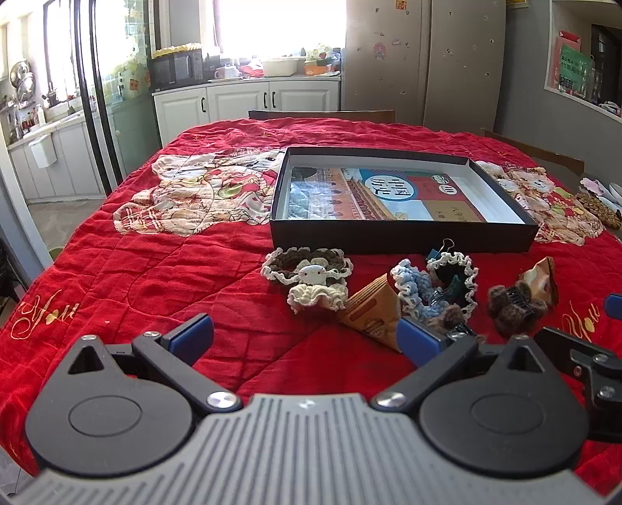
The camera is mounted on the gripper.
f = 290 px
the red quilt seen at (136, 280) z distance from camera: 0.263 meters
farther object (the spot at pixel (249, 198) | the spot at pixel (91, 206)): the spot at pixel (91, 206)
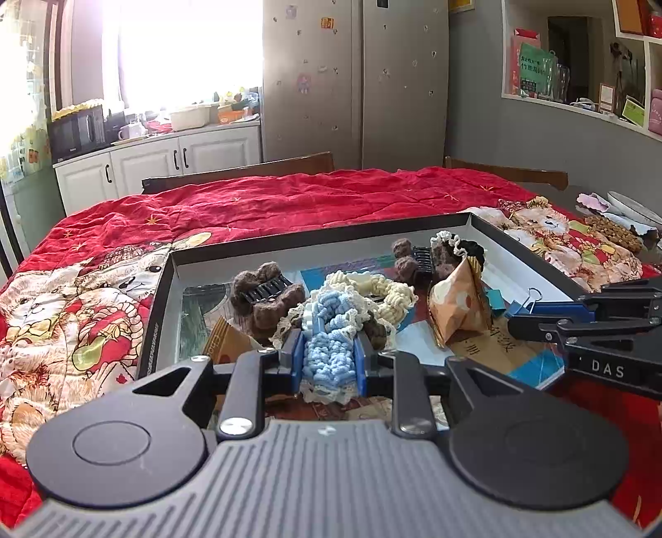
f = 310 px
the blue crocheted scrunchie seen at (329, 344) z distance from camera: 0.140 meters
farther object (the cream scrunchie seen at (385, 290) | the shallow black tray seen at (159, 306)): the cream scrunchie
